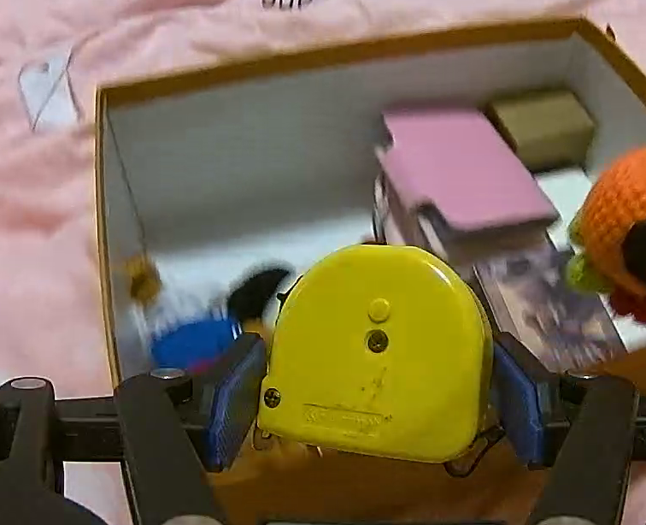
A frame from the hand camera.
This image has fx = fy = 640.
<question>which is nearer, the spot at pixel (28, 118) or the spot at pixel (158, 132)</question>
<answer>The spot at pixel (158, 132).</answer>
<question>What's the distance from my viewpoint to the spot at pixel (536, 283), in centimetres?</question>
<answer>28.6 cm.</answer>
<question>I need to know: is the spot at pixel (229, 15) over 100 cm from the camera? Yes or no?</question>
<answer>No.</answer>
